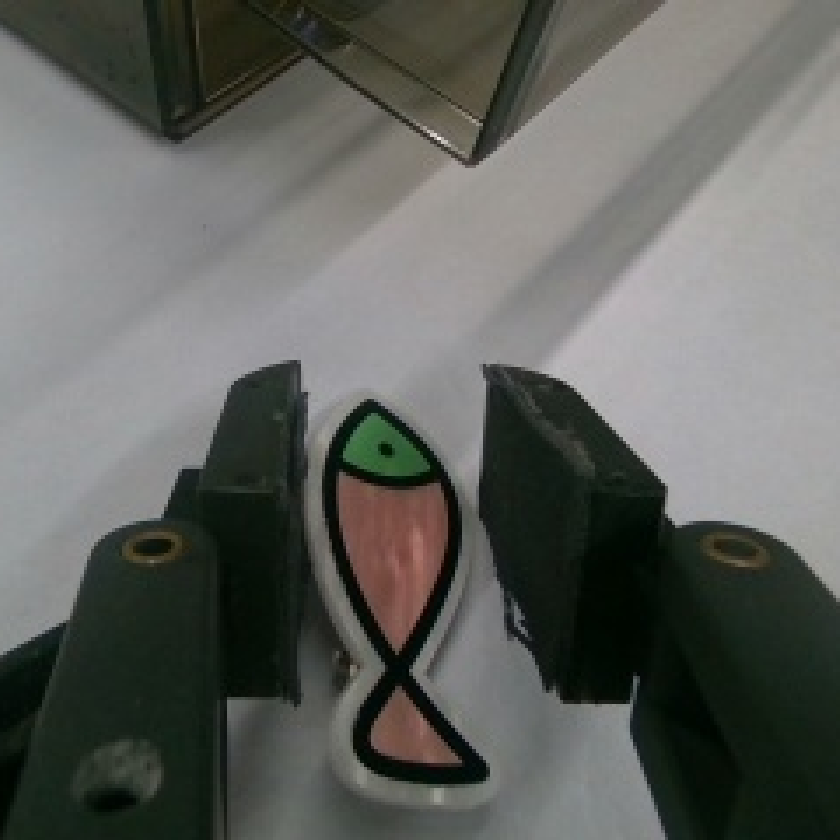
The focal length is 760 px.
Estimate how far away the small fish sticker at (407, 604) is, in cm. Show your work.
Actual span ~ 1.6 cm
Edge pixels: (331, 614), (460, 598)
Span in the image = sqrt((460 - 331)**2 + (614 - 598)**2) = 130 px
Distance from the camera = focal length * actual span / span in the image = 760 * 1.6 / 130 = 9.4 cm
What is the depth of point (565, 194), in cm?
14.5
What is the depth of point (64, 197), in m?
0.14
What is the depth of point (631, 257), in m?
0.14
